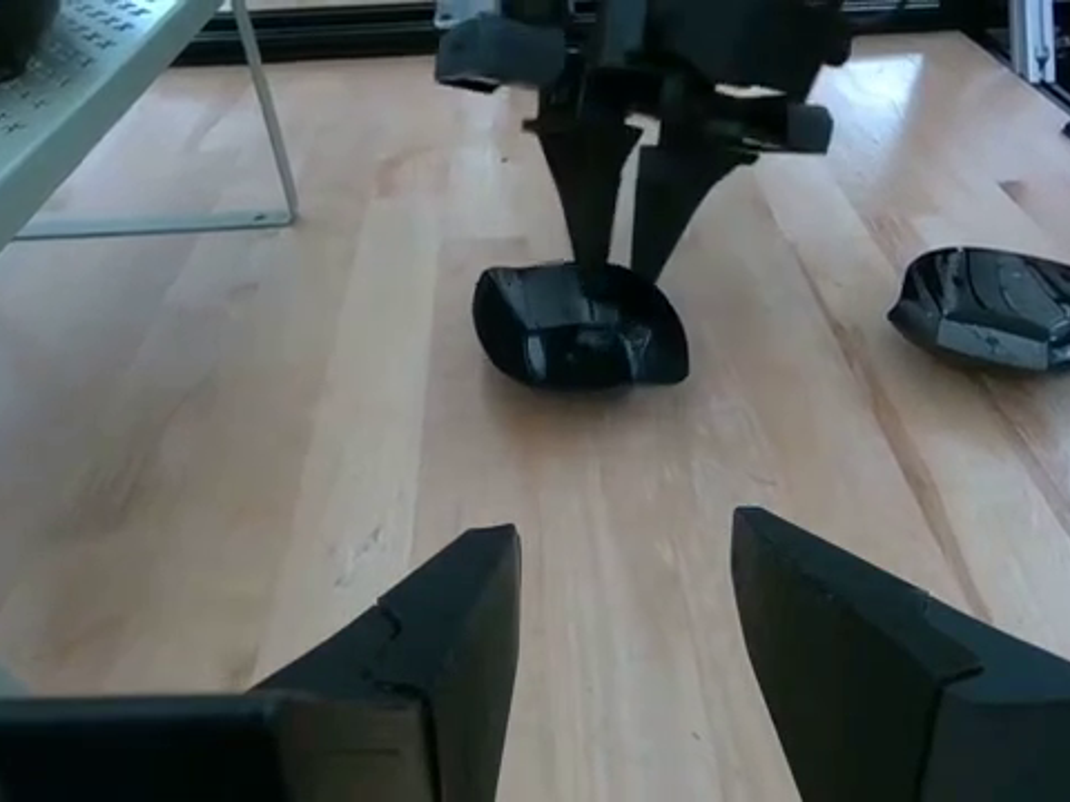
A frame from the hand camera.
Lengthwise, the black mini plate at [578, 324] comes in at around 8.6 cm.
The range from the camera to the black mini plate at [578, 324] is 28.9 cm.
